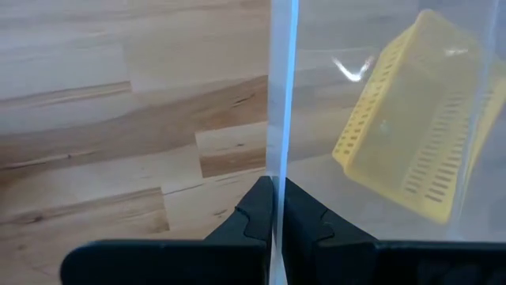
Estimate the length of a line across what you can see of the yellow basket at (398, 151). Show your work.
True size: about 17.8 cm
Edge pixels: (385, 196), (464, 33)
Size in the image = sqrt((464 - 385)^2 + (196 - 33)^2) = 181 px
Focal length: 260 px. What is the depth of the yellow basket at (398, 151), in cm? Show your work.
Depth = focal length * true size / size in the image = 260 * 17.8 / 181 = 25.6 cm
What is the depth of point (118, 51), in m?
0.224
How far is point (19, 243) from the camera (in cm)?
22.7
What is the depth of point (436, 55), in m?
0.248
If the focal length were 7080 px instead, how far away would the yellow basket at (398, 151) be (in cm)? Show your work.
Depth = focal length * true size / size in the image = 7080 * 17.8 / 181 = 696.3 cm
